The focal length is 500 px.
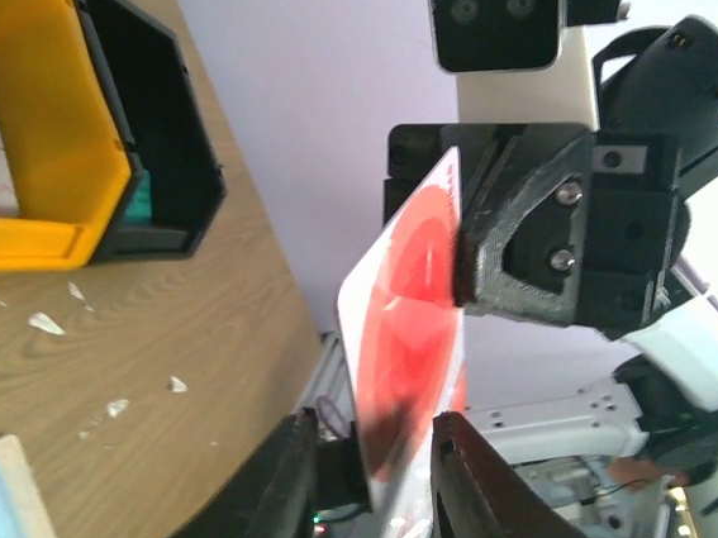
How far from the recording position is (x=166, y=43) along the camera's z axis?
398 mm

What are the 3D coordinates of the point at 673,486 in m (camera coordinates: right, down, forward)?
(0.457, 0.318, 0.709)

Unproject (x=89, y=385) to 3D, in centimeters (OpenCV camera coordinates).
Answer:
(-16.7, 7.2, 31.0)

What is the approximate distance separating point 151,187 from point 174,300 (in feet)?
0.31

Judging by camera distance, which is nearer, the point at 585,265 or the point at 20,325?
the point at 585,265

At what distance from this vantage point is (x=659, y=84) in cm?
20.7

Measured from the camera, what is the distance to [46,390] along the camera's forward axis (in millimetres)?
280

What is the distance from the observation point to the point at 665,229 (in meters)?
0.16

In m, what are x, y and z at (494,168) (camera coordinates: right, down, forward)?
(0.038, -0.028, 0.136)

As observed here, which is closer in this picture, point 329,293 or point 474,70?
point 474,70

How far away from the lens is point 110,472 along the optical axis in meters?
0.30

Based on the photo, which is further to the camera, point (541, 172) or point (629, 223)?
point (629, 223)

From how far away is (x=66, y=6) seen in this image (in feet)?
0.92

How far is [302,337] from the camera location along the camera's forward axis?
67.1 cm

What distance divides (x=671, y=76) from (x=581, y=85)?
0.07m

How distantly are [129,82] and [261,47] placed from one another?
1.046ft

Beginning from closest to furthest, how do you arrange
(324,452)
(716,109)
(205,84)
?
(716,109), (324,452), (205,84)

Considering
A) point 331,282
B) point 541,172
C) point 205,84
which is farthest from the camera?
point 331,282

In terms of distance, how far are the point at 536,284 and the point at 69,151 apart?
26.5 centimetres

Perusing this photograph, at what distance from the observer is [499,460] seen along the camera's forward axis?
0.07m

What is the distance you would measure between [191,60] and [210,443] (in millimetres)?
466

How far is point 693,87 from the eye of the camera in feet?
0.66

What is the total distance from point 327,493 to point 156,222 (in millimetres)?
289
